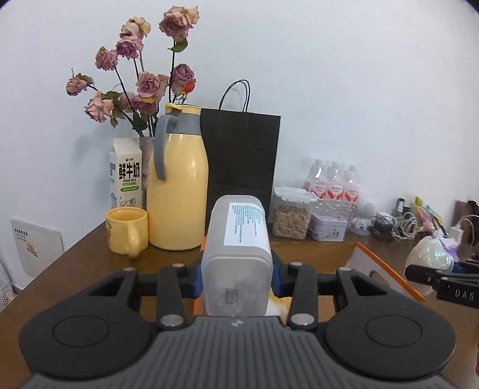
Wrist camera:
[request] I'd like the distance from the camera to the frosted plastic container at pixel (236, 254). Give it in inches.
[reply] approx. 4.4 in
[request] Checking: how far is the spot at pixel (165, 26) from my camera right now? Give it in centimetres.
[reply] approx. 32.3 cm
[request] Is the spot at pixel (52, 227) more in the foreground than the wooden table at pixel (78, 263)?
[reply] no
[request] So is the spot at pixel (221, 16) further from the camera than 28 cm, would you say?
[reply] yes
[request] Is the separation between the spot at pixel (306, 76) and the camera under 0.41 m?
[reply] no
